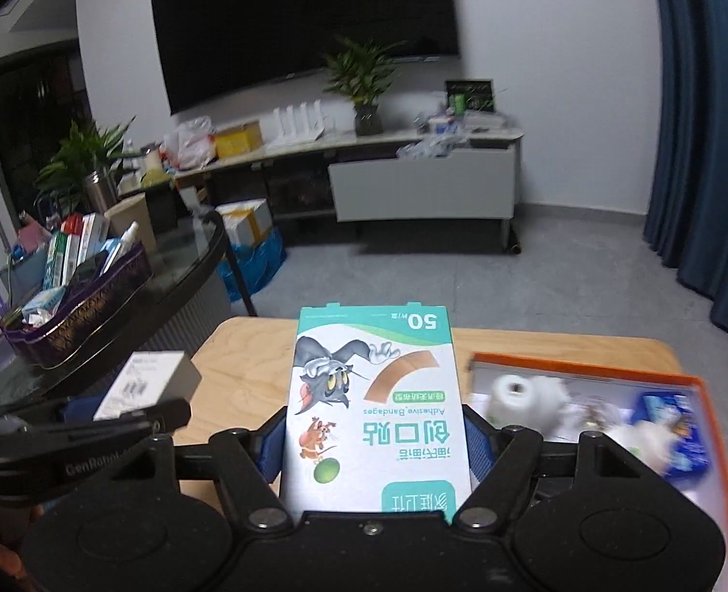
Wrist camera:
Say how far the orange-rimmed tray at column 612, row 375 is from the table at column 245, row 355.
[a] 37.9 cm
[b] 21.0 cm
[a]
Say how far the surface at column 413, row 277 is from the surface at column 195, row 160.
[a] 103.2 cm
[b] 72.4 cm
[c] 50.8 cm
[a]
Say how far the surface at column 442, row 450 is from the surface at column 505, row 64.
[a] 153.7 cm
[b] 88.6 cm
[a]
